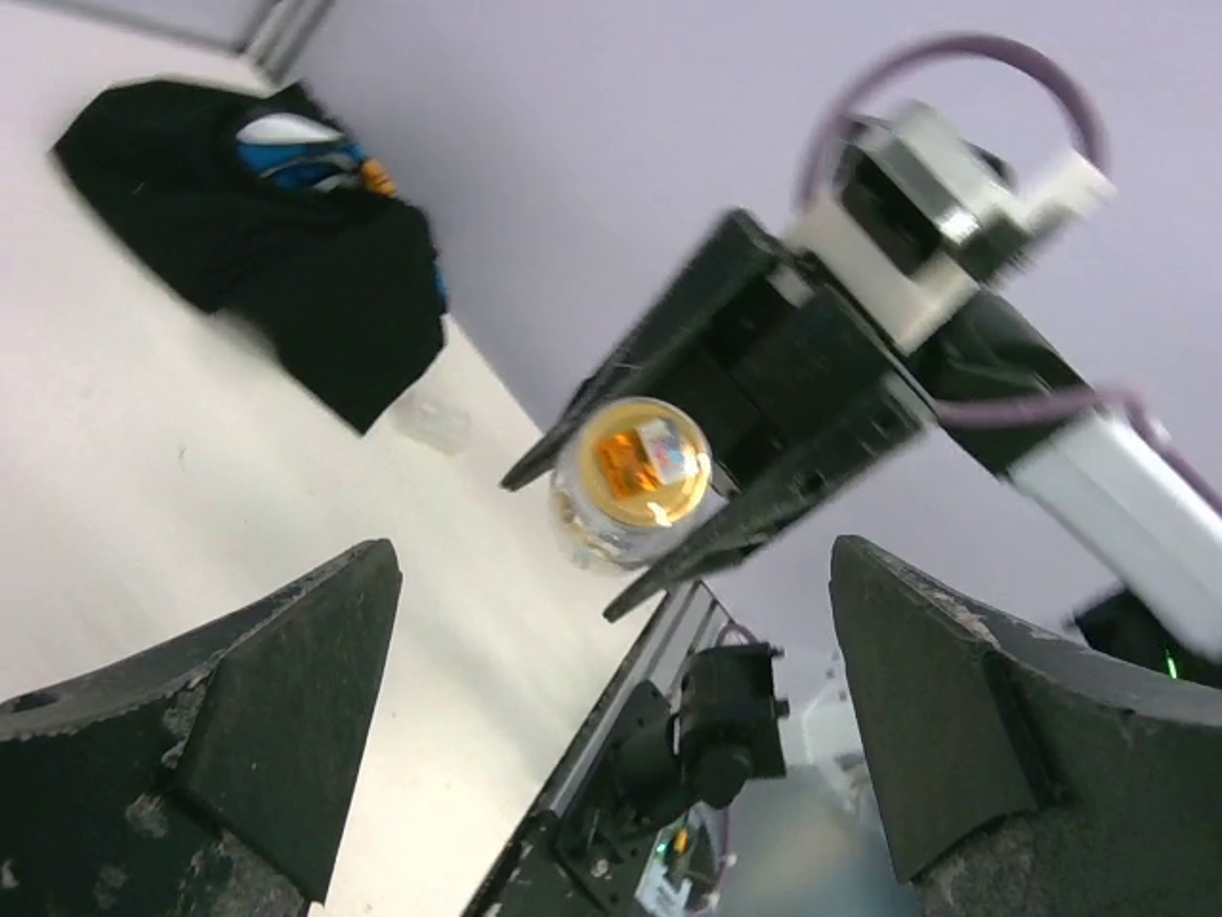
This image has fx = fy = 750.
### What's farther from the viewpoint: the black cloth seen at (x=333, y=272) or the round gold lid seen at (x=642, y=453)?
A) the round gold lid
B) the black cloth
B

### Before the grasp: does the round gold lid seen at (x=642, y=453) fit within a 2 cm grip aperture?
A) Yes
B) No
B

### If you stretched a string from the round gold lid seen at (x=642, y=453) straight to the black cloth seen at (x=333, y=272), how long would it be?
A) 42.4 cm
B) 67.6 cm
A

